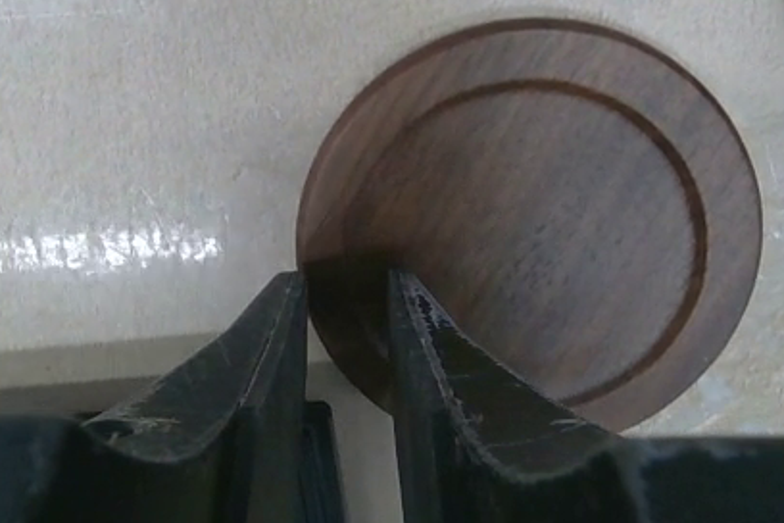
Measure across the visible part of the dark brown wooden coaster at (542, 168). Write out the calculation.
Real size ~ 9.1 cm
Edges: (304, 197), (759, 240)
Apparent size = sqrt((759 - 304)**2 + (240 - 197)**2) = 457 px
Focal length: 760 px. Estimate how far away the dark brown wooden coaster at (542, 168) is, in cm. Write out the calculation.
Depth = focal length * real size / apparent size = 760 * 9.1 / 457 = 15.1 cm
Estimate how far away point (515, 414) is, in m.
0.08
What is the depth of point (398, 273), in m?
0.14
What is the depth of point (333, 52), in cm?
14.5
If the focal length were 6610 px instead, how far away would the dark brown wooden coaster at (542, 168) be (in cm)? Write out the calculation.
Depth = focal length * real size / apparent size = 6610 * 9.1 / 457 = 131.6 cm
